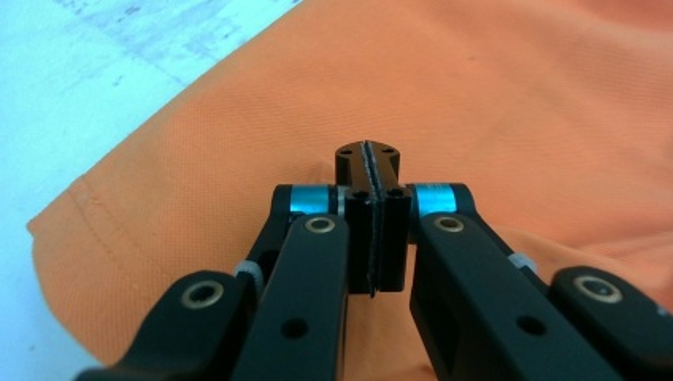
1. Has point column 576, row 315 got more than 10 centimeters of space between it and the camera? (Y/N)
N
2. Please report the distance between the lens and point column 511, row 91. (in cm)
~17.8 centimeters
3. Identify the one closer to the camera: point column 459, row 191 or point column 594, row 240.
point column 459, row 191
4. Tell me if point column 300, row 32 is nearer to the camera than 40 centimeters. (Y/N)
Y
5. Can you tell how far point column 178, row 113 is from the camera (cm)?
~16.2 centimeters
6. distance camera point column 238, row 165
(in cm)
~15.3 centimeters
